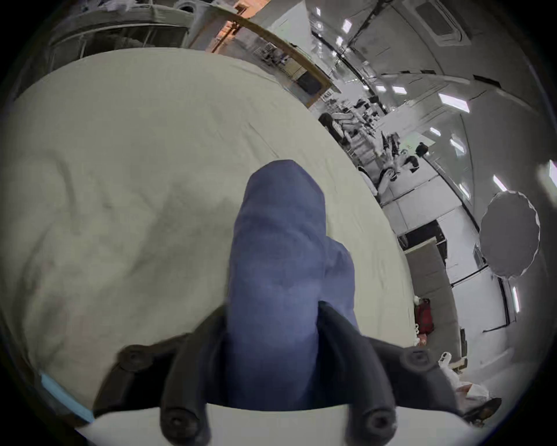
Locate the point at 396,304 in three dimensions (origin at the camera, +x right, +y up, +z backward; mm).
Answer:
(446, -307, -474)

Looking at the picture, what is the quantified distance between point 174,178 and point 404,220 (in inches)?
139.80

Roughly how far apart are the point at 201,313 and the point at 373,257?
0.474m

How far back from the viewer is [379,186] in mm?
2434

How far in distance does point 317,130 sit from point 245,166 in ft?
2.048

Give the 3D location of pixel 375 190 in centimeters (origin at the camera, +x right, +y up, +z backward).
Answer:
(160.4, 54.5, -241.9)

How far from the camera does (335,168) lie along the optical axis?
0.540 m

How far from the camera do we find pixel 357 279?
0.299 meters

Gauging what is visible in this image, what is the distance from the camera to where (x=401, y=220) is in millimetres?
2660

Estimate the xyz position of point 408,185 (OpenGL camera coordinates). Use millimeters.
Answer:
(2925, 873, -2933)

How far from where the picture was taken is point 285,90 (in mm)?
718

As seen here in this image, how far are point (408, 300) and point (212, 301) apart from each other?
111.2cm

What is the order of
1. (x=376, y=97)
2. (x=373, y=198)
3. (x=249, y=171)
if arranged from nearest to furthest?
(x=249, y=171) → (x=373, y=198) → (x=376, y=97)

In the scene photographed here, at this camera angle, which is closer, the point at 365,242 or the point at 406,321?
the point at 365,242

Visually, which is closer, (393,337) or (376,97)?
(393,337)

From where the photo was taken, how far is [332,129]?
3.068 metres

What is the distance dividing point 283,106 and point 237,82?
0.202m

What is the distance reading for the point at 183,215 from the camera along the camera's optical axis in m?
0.123

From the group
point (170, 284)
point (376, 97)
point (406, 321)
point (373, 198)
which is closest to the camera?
point (170, 284)

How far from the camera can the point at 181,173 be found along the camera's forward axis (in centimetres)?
13.5

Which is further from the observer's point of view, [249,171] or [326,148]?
[326,148]

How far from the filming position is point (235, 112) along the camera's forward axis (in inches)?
9.95
